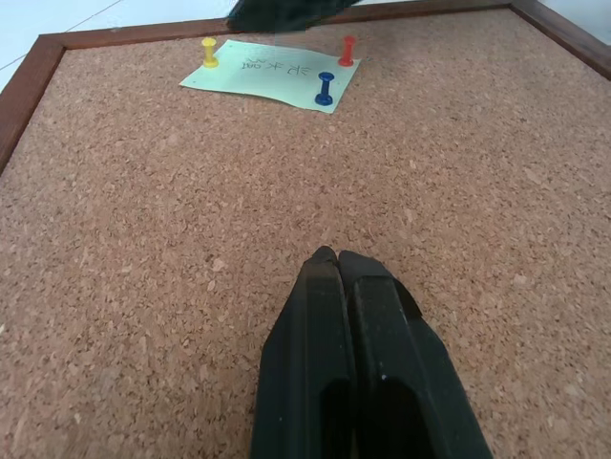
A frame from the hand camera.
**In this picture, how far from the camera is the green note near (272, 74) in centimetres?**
around 17.7 cm

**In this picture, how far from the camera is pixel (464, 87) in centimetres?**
around 16.7 cm

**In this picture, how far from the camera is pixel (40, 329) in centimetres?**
around 9.6 cm

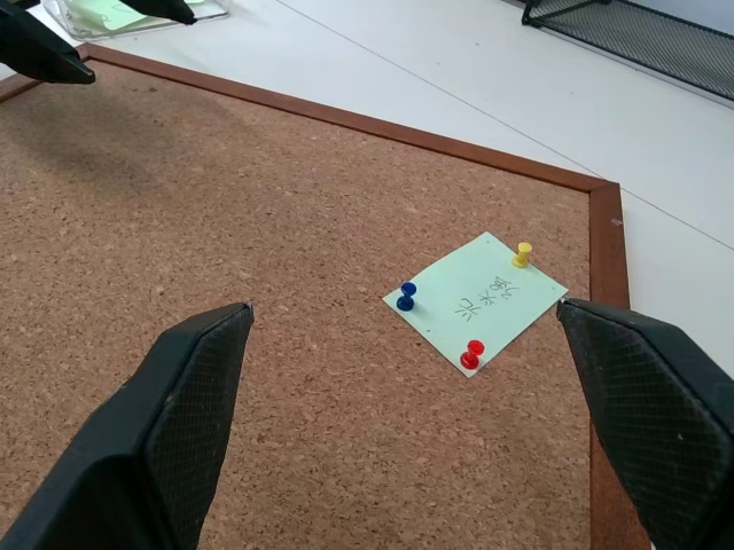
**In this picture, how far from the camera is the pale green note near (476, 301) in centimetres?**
around 20.2 cm

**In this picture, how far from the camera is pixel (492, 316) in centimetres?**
around 19.6 cm

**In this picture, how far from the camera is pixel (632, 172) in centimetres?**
around 31.0 cm

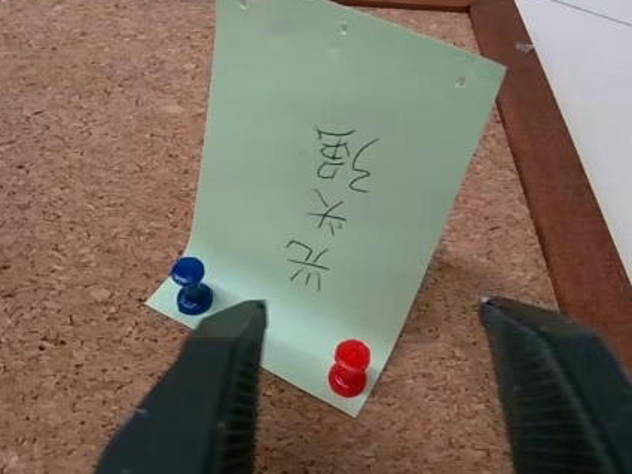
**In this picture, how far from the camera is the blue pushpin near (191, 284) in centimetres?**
around 11.5 cm

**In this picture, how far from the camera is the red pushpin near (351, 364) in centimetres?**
around 10.5 cm

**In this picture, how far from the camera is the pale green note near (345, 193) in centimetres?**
around 11.0 cm

